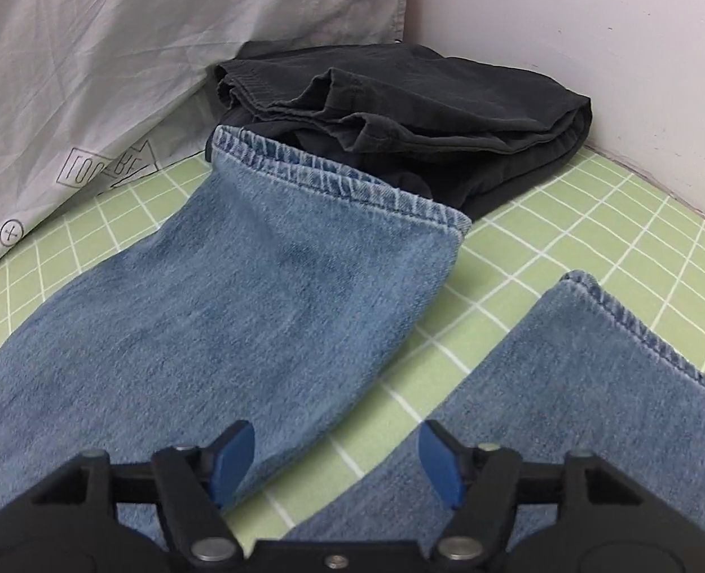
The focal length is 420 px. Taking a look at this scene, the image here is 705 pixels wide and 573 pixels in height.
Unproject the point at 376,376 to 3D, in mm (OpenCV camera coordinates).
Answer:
(12, 45, 207)

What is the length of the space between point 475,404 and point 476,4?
18.20 inches

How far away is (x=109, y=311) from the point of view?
23.9 centimetres

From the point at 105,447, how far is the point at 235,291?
0.12 m

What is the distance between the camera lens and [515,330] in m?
0.21

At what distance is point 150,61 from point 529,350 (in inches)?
15.78

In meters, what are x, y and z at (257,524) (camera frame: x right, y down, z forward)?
(-0.041, 0.101, 0.155)

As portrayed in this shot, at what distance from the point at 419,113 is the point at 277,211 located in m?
0.11

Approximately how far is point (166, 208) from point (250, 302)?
162 mm

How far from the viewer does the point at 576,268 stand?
260 mm

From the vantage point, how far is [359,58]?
35.8 centimetres

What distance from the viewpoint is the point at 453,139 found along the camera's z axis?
25.5cm

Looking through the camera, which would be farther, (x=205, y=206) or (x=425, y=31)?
(x=425, y=31)

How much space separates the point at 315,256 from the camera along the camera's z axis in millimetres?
243

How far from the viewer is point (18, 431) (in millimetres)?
174

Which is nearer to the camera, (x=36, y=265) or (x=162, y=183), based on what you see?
(x=36, y=265)

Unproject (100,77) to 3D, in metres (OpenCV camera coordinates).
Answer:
(-0.233, -0.203, 0.307)

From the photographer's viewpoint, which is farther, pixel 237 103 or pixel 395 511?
pixel 237 103

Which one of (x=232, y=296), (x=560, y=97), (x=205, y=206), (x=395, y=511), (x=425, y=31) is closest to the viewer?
(x=395, y=511)

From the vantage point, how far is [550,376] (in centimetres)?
19.5

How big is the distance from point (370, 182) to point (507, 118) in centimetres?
15.2

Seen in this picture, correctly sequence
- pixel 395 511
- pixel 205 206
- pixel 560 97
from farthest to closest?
1. pixel 560 97
2. pixel 205 206
3. pixel 395 511

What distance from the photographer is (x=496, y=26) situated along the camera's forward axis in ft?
1.33
